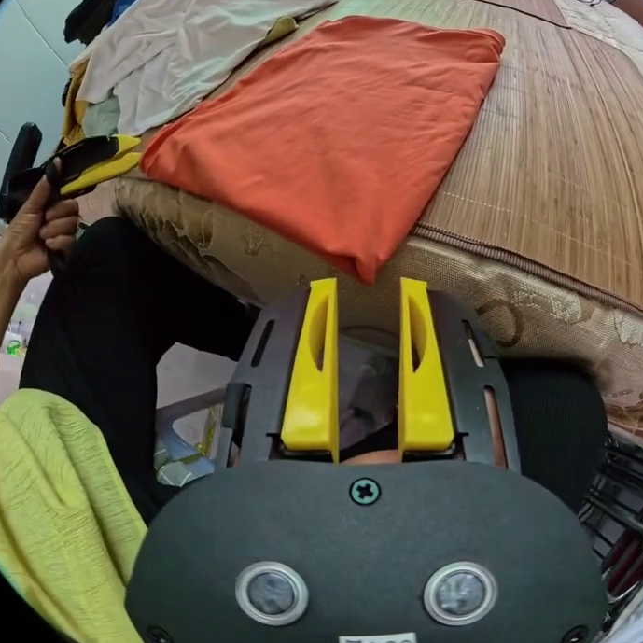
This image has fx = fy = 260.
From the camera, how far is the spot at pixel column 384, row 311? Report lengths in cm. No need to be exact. The camera is 23 centimetres from the spot at pixel column 384, row 311.
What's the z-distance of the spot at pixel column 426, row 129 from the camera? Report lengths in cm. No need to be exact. I'd say 19 centimetres.
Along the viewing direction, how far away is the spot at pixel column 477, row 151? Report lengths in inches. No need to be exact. 7 inches or so.
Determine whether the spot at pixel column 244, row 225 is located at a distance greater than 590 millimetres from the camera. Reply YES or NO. NO.
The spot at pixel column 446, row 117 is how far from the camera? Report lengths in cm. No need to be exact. Looks like 18 centimetres.
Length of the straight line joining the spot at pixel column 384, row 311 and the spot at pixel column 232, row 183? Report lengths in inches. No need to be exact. Roughly 8 inches in a straight line.
